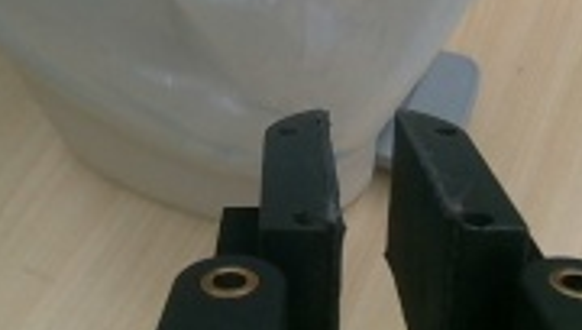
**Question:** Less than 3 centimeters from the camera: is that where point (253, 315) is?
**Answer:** no

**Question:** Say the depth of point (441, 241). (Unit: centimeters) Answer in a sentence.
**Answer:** Looking through the camera, point (441, 241) is about 8.1 centimeters away.

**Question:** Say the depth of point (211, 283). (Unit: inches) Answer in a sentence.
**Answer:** Point (211, 283) lies at roughly 2.9 inches from the camera.

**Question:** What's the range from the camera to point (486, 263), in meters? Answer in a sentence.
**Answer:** The z-distance from the camera to point (486, 263) is 0.077 meters.

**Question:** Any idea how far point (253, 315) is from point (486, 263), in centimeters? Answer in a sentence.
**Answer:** distance from point (253, 315) to point (486, 263) is roughly 2.7 centimeters

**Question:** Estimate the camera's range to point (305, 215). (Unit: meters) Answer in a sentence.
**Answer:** Point (305, 215) appears at a camera distance of 0.082 meters.

